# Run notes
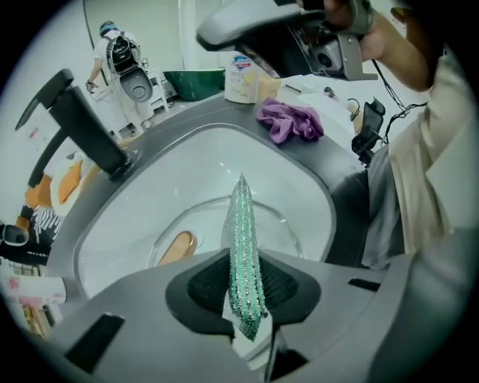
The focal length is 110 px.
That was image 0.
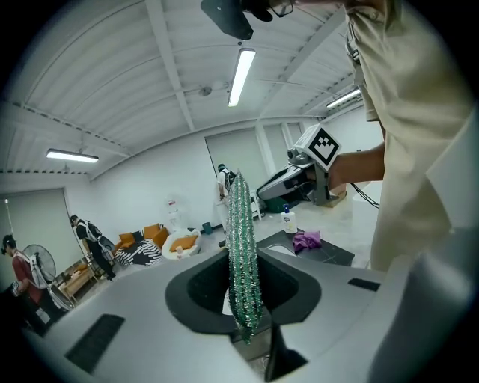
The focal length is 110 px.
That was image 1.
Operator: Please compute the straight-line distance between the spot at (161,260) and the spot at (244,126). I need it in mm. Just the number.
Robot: 3867
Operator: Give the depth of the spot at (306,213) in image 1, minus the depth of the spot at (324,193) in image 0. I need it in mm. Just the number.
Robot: 2215
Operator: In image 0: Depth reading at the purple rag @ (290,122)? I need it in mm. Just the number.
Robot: 187
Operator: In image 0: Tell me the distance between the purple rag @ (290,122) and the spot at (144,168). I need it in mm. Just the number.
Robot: 278
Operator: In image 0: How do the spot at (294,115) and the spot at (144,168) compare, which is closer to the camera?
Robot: spot at (144,168)
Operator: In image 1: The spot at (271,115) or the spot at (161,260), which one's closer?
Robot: spot at (161,260)
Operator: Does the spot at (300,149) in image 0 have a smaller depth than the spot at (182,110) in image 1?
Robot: yes
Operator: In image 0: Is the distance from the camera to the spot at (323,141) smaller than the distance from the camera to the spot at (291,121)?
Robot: no
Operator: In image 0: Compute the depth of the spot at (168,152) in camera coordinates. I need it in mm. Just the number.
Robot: 177
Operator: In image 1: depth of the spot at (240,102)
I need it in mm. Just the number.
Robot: 2258
